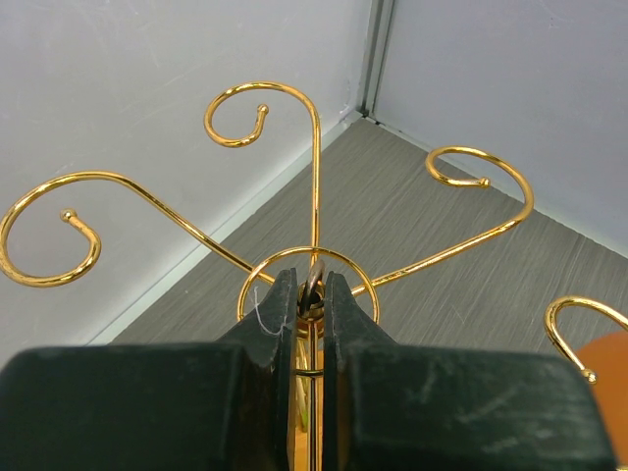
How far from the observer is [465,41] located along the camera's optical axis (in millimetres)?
559

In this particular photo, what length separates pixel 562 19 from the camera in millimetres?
471

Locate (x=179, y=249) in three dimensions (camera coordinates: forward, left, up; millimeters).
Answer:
(523, 184, -17)

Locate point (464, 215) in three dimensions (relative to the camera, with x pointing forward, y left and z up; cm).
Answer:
(58.6, -23.0, 3.4)

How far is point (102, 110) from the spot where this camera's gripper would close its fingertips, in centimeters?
28.4

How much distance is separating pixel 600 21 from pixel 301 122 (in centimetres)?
39.7

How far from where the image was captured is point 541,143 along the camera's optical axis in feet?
1.93

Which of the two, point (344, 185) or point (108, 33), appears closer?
point (108, 33)

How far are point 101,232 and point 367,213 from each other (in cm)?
35.5

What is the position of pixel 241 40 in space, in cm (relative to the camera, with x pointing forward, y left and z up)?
(41.3, 7.8, 21.3)

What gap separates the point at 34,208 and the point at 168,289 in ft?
0.67

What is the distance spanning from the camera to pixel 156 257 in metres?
0.49

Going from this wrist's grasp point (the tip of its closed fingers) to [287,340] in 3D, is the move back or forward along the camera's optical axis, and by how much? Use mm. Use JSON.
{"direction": "back", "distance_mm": 67}

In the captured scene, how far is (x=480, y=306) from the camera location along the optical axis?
1.650 feet

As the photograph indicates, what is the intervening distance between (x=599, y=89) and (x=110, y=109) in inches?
22.81

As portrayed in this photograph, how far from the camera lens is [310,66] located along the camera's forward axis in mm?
542

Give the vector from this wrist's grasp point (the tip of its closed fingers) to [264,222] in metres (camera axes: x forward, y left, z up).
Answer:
(0.416, 0.071, 0.039)

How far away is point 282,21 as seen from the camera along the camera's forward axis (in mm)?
446

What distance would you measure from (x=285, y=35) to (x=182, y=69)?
0.16 meters

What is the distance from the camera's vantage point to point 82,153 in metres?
0.34

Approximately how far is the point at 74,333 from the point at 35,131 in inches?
9.99

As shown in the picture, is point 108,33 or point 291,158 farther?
point 291,158

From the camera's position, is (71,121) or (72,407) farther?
(71,121)

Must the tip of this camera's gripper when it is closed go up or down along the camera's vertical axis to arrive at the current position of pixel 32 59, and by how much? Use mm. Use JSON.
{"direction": "up", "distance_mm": 143}

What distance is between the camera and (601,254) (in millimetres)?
556

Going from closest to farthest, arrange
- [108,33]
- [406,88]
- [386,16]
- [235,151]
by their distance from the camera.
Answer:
[108,33] → [235,151] → [386,16] → [406,88]

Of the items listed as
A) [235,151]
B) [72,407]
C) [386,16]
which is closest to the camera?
[72,407]
